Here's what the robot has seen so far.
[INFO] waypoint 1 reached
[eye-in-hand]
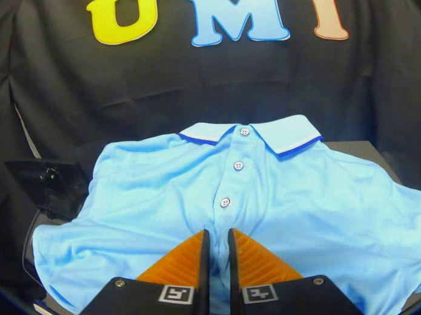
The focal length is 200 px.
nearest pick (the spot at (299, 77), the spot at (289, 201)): the spot at (289, 201)
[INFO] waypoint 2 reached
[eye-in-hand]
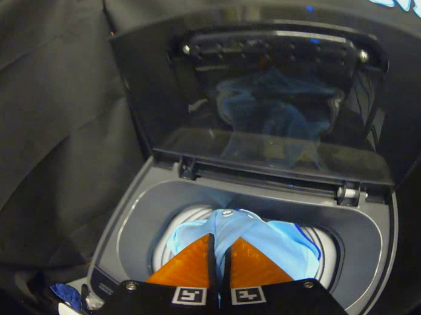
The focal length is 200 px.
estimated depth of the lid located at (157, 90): 0.21 meters
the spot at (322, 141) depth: 0.18 meters
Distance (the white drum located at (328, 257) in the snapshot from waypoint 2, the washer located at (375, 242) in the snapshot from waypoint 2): 0.08 meters
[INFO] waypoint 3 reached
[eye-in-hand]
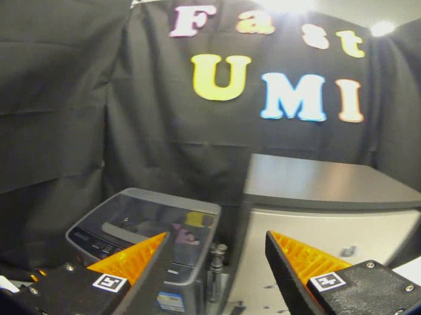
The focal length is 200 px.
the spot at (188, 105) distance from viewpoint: 1.05 meters
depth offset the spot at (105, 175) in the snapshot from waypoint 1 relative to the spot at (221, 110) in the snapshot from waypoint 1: -0.57 meters
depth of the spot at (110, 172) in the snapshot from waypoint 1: 0.21 meters
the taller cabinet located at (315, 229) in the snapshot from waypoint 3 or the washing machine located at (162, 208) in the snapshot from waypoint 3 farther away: the washing machine
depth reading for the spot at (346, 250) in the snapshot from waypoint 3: 0.27 meters
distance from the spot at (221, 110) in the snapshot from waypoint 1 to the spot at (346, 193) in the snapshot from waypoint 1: 0.68 meters
